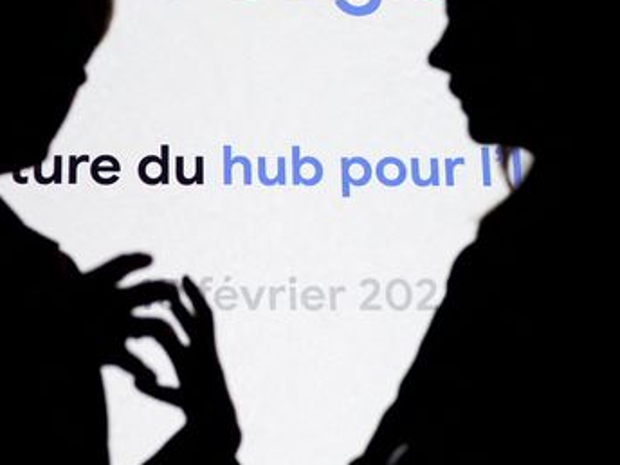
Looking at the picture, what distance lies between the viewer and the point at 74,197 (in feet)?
7.83

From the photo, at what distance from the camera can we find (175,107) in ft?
8.03

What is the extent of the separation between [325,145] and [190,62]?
0.37 m

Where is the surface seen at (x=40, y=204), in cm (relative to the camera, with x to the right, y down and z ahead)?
(-60, -6, 238)

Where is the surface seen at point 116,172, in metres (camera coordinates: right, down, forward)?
(-0.44, -0.14, 2.40)

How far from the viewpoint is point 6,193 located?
2369 mm

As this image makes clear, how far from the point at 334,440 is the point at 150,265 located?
21.5 inches

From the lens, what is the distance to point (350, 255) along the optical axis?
7.89 feet

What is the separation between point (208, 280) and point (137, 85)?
482 millimetres

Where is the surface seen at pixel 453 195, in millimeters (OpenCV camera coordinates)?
(324, -85, 2446)

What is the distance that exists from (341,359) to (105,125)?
750 mm

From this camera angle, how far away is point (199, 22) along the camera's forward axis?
250 centimetres

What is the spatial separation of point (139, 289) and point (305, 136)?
0.51m

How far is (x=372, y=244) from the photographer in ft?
7.91

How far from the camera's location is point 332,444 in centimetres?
232

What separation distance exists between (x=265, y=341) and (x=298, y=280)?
0.50ft

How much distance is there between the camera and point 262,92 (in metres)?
2.47

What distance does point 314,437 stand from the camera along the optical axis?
7.60ft
